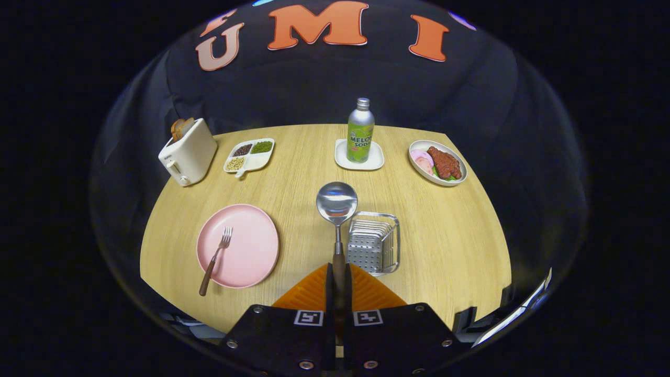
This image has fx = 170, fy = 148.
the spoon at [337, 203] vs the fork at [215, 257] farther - the fork
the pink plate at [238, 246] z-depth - 29.9 cm
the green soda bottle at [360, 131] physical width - 5.8 cm
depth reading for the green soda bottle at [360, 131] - 34.8 cm
